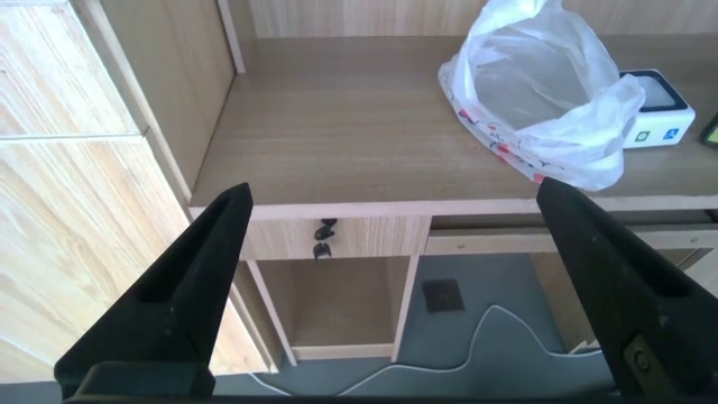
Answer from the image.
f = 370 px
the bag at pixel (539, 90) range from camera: 0.618 m.
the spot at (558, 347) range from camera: 1.034 m.
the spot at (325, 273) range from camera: 1.034 m.
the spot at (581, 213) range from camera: 0.104 m.
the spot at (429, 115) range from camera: 0.583 m.
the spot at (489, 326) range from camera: 1.068 m.
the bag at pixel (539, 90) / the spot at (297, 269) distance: 0.730 m.
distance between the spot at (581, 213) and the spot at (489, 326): 1.065 m.
